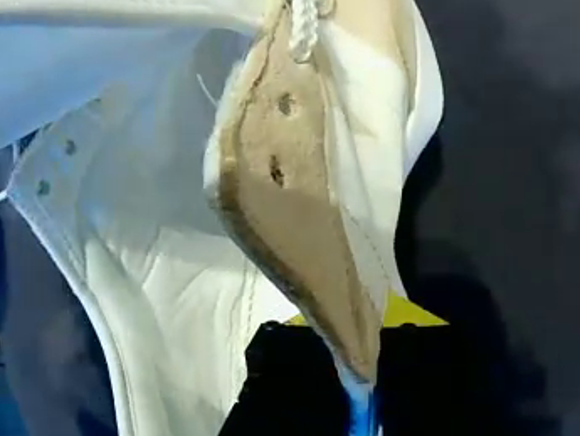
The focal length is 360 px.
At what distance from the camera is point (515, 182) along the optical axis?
172 millimetres

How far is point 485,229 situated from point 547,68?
0.402 feet

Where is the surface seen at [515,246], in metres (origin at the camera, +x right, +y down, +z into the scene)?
(0.121, 0.020, 0.166)

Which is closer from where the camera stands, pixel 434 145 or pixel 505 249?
pixel 505 249

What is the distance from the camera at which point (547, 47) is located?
0.175 meters

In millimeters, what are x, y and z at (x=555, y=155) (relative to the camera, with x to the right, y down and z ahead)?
(156, -32, 164)

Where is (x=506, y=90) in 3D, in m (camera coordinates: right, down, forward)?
(0.135, -0.078, 0.182)

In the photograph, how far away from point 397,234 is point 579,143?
0.423 ft

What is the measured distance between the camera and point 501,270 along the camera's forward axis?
0.167 meters

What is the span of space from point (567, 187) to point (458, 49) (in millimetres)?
118

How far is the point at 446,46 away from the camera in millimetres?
201

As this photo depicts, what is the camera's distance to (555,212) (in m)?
0.160

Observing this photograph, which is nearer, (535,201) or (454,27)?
(535,201)

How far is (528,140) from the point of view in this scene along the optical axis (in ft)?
0.565

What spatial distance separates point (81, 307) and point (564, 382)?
1.139ft

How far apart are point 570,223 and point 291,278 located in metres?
0.178

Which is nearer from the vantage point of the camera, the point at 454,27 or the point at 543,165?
the point at 543,165

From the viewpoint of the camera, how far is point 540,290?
0.513 feet

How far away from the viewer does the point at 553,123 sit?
16.7 centimetres

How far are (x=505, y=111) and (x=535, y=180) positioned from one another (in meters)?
0.048

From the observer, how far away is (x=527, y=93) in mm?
176
